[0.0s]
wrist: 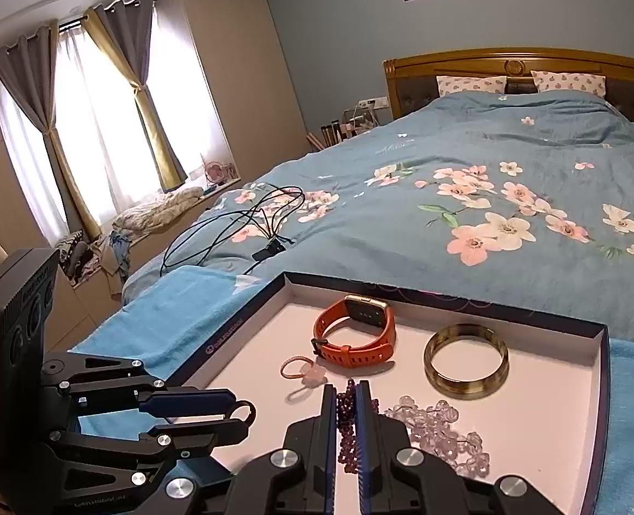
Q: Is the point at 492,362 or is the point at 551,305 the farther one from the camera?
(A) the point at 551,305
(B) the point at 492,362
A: A
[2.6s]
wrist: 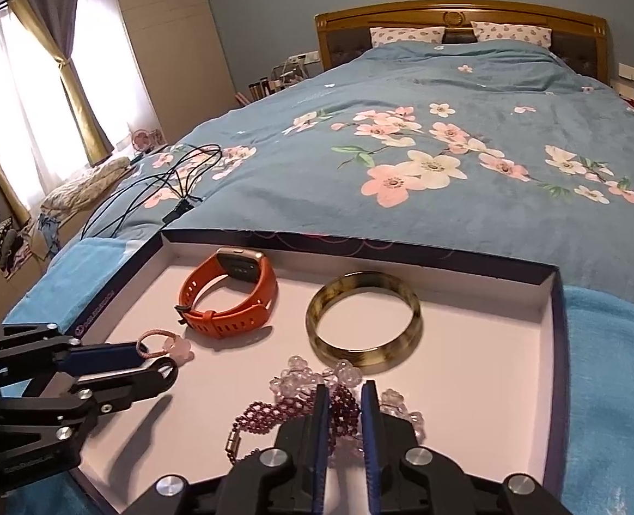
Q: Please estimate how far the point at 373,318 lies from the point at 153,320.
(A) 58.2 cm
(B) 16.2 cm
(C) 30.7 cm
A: B
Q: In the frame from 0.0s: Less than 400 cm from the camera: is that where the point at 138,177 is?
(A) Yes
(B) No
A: A
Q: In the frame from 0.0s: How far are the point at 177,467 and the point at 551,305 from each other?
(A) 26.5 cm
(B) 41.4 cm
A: B
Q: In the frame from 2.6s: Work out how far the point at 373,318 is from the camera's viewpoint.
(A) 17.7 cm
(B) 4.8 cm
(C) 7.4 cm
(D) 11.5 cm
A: A
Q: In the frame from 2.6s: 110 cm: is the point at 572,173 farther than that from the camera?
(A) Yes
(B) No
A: B
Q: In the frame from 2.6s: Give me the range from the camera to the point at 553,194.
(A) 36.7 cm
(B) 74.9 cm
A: A
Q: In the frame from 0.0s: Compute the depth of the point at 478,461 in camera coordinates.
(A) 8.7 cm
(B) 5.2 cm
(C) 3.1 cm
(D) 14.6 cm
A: D
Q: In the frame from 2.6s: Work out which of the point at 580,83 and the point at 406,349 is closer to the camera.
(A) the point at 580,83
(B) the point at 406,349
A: B
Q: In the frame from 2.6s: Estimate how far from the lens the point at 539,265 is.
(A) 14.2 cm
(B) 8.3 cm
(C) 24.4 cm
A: A
